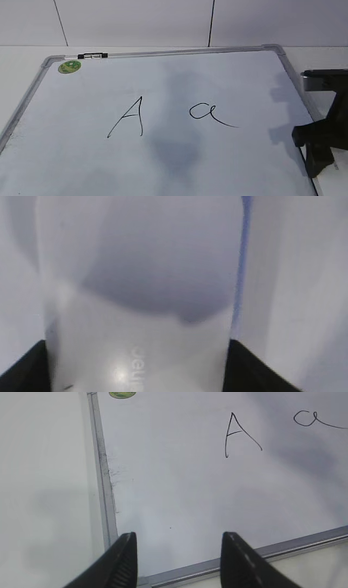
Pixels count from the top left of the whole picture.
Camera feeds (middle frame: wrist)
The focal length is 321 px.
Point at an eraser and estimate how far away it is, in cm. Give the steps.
Pixel: (138, 277)
Edge pixels: (44, 310), (232, 310)
Size in pixels = 232 − 44 = 188 px
True size ≈ 6.0 cm
Depth = focal length × true size / size in pixels = 321 × 6.0 / 188 = 10.2 cm
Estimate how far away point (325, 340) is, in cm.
20.5
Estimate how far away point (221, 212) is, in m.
0.096
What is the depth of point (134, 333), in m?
0.106
